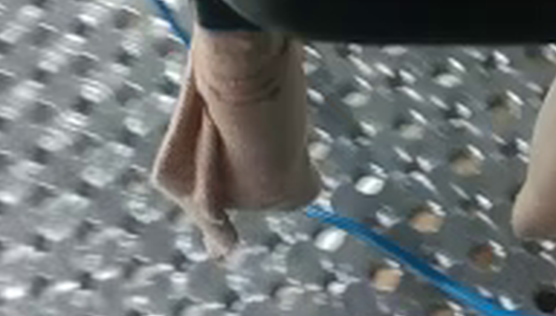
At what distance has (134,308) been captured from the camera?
256 millimetres

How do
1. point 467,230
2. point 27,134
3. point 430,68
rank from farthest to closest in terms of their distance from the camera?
1. point 27,134
2. point 430,68
3. point 467,230

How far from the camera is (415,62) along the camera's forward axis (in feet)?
0.853

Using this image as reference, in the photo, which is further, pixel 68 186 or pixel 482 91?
pixel 68 186

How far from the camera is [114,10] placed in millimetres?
296

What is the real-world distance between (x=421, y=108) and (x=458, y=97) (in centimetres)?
1.2

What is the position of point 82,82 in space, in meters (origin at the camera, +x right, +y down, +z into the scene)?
(-0.062, -0.024, 0.288)

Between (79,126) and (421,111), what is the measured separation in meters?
0.107

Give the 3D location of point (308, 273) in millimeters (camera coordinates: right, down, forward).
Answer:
(9, 32, 245)

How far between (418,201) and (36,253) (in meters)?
0.114

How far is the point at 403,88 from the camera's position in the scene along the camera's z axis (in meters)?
0.258

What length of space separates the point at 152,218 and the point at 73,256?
25mm

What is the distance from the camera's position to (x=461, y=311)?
9.05 inches

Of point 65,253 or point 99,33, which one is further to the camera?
point 99,33

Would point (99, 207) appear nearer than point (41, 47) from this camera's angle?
Yes

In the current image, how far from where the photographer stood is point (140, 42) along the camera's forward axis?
289 mm

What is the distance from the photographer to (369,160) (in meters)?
0.252

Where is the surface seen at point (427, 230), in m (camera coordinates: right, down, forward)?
(0.041, 0.020, 0.241)

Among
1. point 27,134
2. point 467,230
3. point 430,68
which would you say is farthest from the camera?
point 27,134

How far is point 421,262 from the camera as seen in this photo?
23.8 centimetres

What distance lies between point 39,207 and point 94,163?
20 millimetres

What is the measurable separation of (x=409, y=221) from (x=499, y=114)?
0.041m

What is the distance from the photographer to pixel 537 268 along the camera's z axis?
0.228 meters
